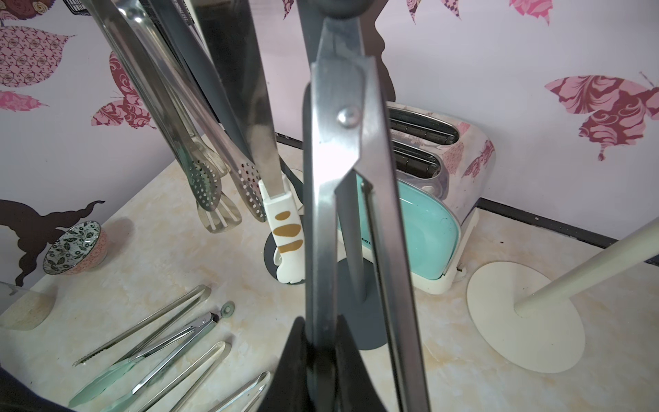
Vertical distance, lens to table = 41 cm
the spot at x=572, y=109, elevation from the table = 17 cm
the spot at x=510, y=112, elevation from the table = 15 cm
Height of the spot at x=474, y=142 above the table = 19 cm
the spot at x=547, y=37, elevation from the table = 25 cm
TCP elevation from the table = 30 cm
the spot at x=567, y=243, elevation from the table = 0 cm
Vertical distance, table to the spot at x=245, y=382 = 0 cm
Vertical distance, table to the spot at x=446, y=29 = 25 cm
